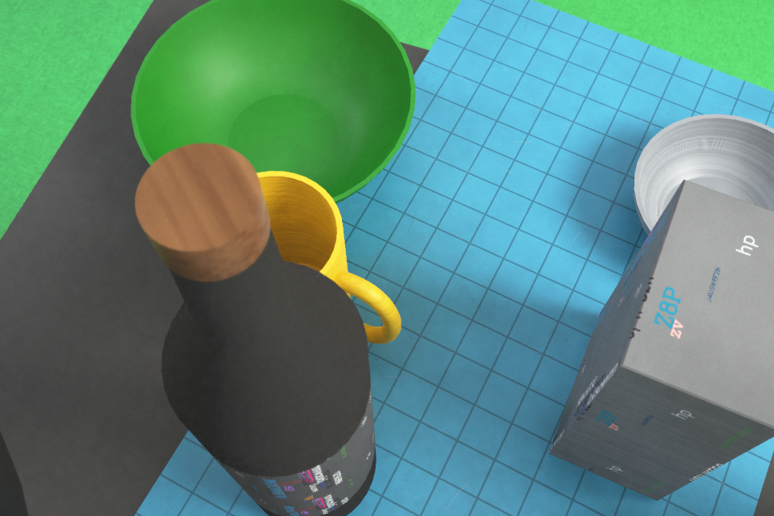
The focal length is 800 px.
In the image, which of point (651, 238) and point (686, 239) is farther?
point (651, 238)

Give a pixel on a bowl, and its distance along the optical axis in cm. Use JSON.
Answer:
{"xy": [280, 89], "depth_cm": 57.2}

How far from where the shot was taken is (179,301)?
0.508 m

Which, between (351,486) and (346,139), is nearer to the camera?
(351,486)

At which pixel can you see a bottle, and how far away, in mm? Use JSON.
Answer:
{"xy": [258, 341], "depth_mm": 242}

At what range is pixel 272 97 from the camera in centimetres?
57.0

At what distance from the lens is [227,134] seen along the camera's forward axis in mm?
557

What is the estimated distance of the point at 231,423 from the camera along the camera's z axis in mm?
268

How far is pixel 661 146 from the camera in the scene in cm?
52.4

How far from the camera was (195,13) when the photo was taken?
538 mm

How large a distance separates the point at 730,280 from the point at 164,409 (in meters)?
0.320

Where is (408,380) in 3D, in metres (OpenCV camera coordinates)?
(0.013, 0.073, 0.484)

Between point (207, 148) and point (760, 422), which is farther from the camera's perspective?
point (760, 422)

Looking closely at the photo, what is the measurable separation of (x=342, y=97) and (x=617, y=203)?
0.202 m

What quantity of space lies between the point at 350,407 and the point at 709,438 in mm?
162

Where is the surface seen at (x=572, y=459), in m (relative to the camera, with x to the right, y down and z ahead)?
(0.105, 0.113, 0.453)

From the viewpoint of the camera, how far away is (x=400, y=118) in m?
0.516

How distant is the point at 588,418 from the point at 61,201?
369 mm

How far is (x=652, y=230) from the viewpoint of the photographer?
0.395 metres
